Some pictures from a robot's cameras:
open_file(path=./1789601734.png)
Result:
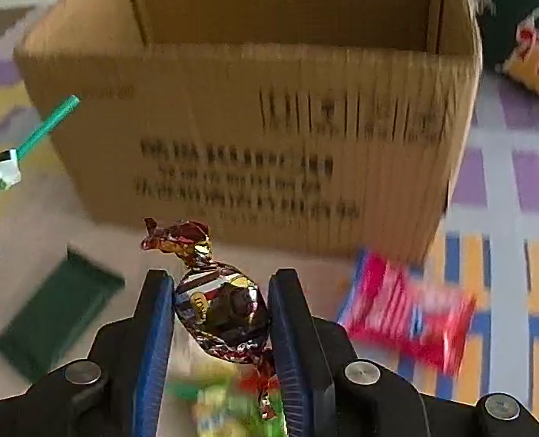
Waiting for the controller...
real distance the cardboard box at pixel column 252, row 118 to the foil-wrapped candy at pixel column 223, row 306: 11.9 cm.
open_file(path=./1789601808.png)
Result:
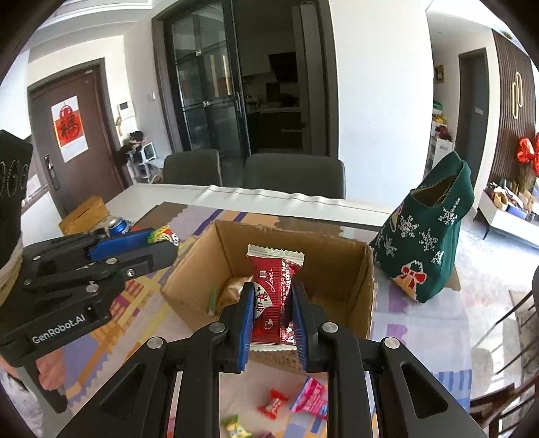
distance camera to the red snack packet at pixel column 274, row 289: 10.9 cm.
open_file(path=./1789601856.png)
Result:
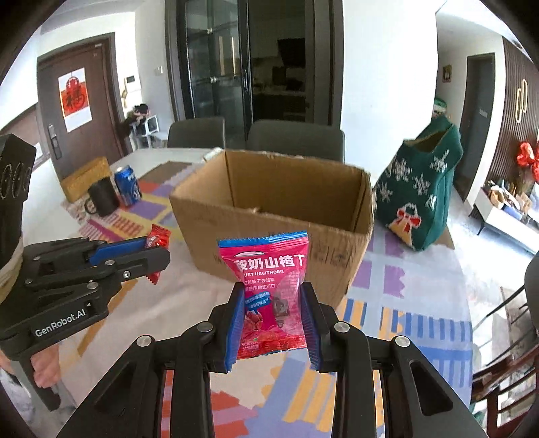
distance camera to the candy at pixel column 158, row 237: 13.4 cm.
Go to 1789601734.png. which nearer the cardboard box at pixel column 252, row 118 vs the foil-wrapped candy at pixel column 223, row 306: The foil-wrapped candy.
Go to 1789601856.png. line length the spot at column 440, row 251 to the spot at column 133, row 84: 272.8 cm.
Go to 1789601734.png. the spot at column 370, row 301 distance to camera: 24.9 cm.
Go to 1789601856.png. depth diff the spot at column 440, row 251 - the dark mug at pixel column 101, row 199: -11.0 cm.
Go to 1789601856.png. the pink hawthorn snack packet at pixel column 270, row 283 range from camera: 11.4 cm.
